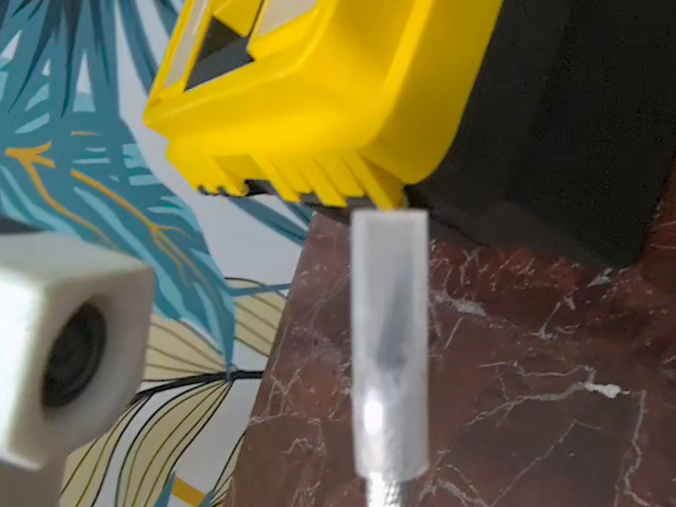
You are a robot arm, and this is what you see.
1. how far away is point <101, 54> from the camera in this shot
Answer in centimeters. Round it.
67 cm
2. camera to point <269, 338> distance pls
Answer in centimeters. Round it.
72 cm
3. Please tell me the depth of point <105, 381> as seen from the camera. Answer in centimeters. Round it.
12 cm
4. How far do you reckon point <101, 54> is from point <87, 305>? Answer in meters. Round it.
0.61 m
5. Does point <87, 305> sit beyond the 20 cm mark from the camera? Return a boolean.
false
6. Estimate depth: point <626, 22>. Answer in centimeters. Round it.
26 cm
